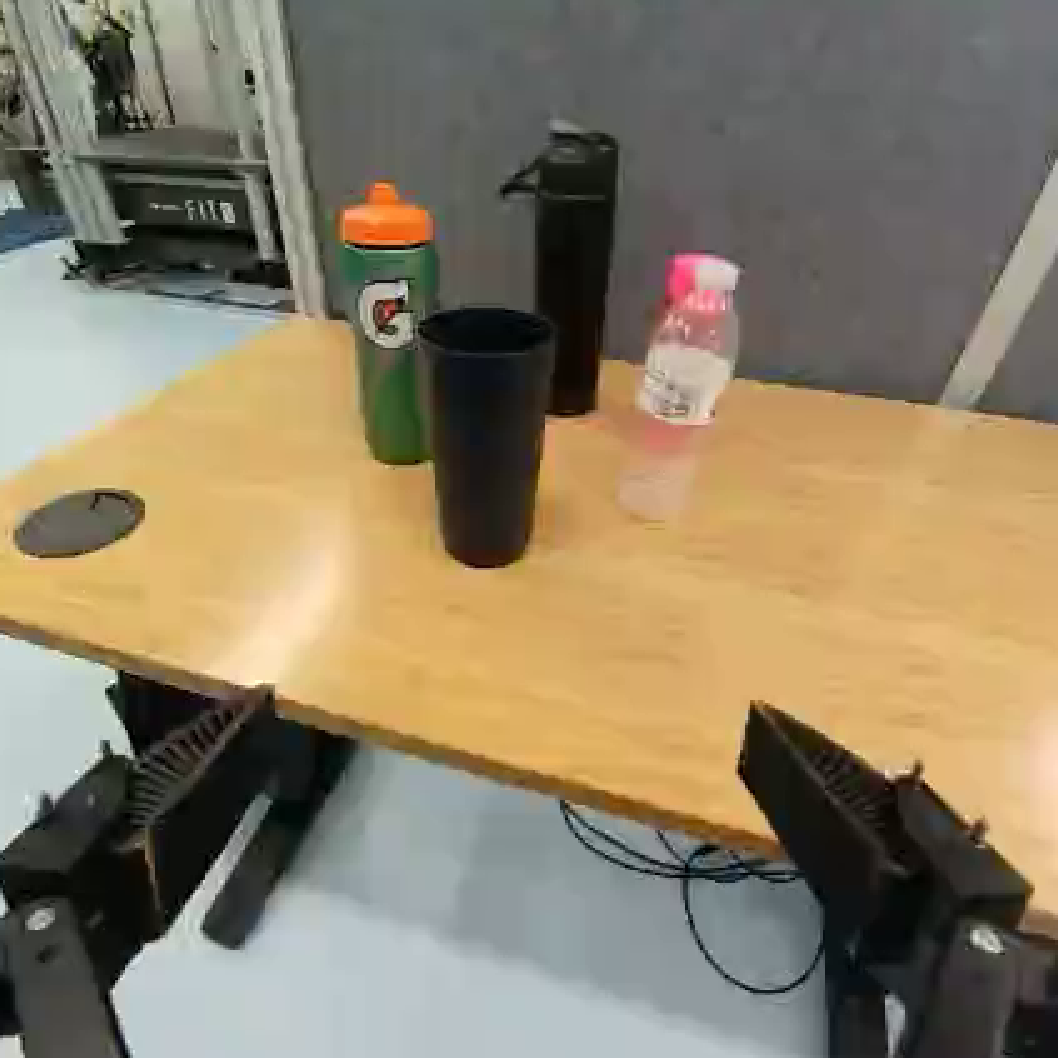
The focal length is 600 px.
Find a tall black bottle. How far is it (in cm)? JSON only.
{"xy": [571, 181], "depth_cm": 51.1}
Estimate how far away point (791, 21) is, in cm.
55.6
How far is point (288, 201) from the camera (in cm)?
77.5
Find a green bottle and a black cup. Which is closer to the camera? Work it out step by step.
Green bottle: pixel (388, 251), depth ~ 44.5 cm
Black cup: pixel (481, 356), depth ~ 33.9 cm
Compare the depths: 33.9 < 44.5
Answer: black cup
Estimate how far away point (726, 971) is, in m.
0.854
